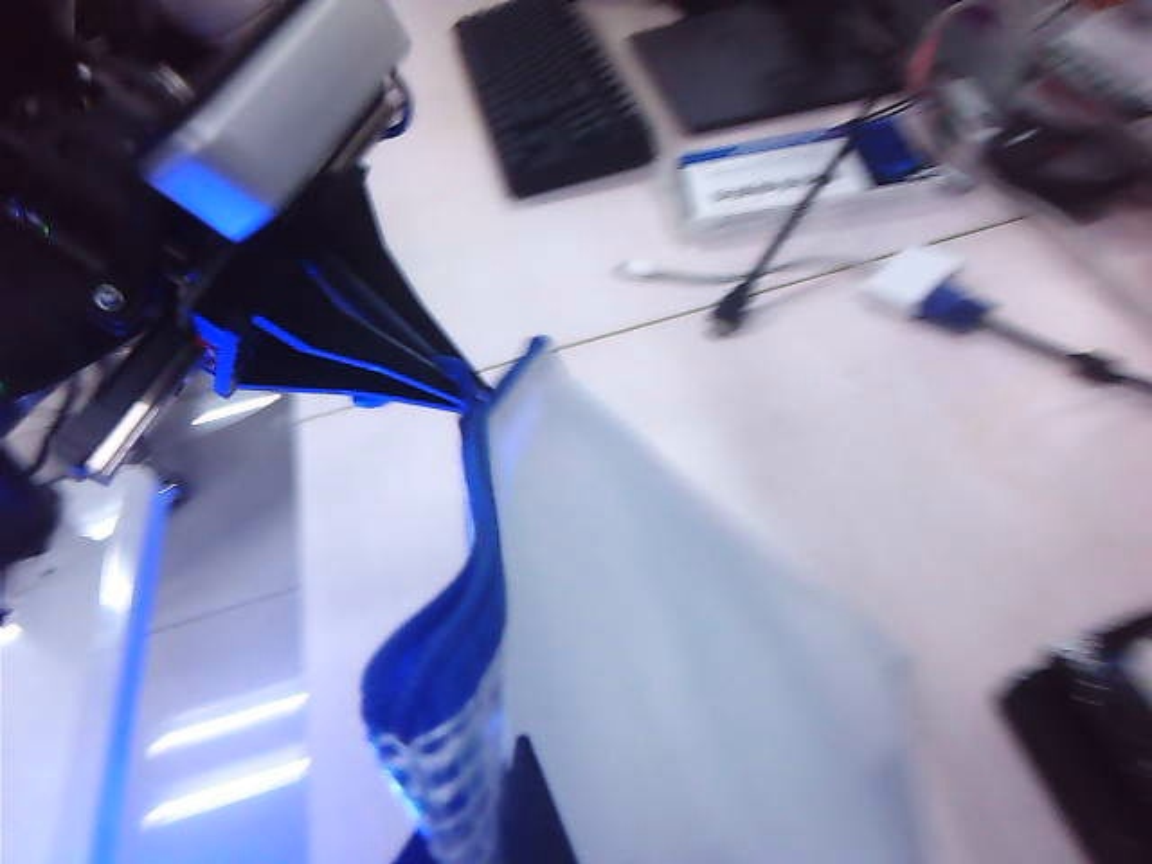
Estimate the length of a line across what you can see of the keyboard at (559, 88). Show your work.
True size ≈ 12.8 cm
Opposite edges: (484, 115), (613, 70)
Size in pixels = √((613 − 484)² + (115 − 70)²) = 137 px
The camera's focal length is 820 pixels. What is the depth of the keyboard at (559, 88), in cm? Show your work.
Distance = focal length × true size / size in pixels = 820 × 12.8 / 137 = 76.6 cm
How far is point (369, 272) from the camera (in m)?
0.260
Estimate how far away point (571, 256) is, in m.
0.652
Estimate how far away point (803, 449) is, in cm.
49.1
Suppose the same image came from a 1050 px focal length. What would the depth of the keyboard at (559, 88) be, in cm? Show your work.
Distance = focal length × true size / size in pixels = 1050 × 12.8 / 137 = 98.1 cm
